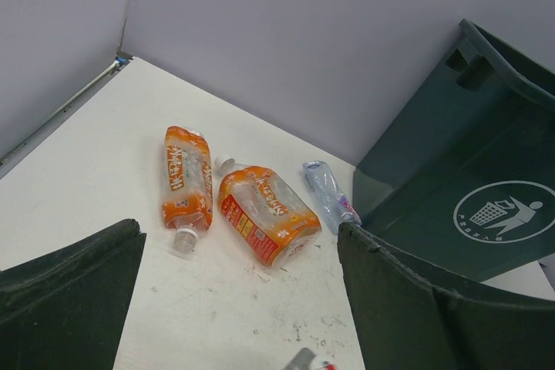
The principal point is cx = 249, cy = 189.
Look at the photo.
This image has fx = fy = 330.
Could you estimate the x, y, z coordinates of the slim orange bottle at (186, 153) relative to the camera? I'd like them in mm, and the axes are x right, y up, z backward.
(-95, 54, -508)
